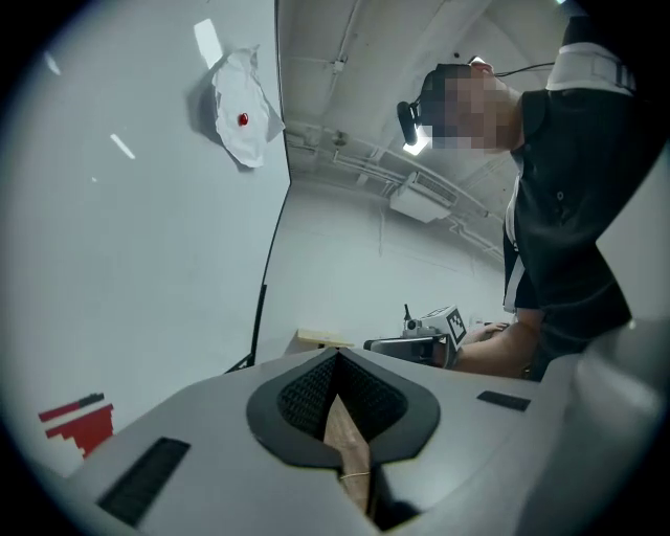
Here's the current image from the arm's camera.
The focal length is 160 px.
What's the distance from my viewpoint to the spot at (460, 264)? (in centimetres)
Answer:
approx. 302.9 centimetres
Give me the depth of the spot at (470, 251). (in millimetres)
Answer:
approx. 3213 millimetres
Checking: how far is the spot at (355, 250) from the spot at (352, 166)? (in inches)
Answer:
approx. 51.2 inches
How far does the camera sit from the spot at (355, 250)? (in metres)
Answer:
approx. 2.486 metres
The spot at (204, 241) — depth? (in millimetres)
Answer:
approx. 274 millimetres
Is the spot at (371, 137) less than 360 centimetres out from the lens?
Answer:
yes
